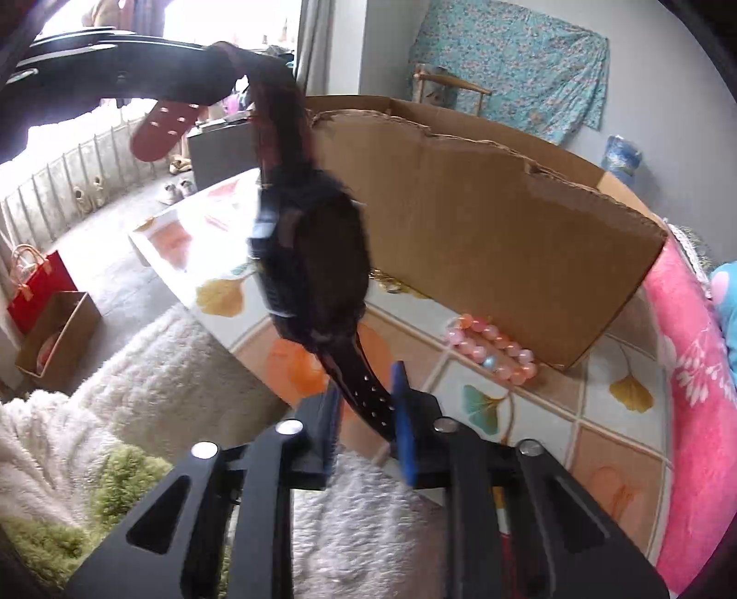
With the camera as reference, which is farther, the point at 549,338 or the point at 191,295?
the point at 191,295

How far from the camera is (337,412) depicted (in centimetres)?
9.3

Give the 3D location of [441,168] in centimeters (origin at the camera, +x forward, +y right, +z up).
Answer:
(16.2, 4.8, 8.7)

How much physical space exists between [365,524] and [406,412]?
8.2 cm

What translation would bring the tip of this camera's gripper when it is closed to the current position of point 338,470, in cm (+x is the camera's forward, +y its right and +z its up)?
(0.2, -1.5, -5.1)

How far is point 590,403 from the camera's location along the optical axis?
6.09 inches

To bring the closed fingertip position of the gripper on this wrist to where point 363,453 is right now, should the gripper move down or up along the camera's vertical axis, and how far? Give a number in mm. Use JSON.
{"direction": "down", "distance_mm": 43}

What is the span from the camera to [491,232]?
0.168 meters

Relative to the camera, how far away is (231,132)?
3.665 feet

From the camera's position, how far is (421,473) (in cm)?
6.5

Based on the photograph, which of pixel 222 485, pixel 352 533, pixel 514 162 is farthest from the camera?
pixel 514 162

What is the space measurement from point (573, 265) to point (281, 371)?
0.645 ft

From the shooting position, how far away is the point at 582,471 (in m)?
0.119

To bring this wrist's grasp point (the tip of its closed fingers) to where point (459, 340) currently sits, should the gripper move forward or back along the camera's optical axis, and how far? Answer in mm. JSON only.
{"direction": "forward", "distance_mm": 68}

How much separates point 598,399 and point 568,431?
47 mm

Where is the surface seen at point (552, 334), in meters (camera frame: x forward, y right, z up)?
(0.175, 0.137, -0.022)

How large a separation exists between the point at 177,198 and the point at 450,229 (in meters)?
1.710

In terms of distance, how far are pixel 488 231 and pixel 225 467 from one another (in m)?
0.185

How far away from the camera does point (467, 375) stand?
0.177 metres

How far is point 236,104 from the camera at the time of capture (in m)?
1.290

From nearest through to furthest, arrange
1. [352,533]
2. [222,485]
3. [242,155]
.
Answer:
[222,485]
[352,533]
[242,155]

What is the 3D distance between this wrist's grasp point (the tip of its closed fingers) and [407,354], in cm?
6.4

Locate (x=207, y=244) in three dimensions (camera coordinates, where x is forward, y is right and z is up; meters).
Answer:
(0.262, -0.167, 0.064)

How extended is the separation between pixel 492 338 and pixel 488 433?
0.077 meters

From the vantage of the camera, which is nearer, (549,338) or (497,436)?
(497,436)

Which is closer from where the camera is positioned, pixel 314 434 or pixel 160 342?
pixel 314 434

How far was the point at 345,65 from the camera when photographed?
4.024ft
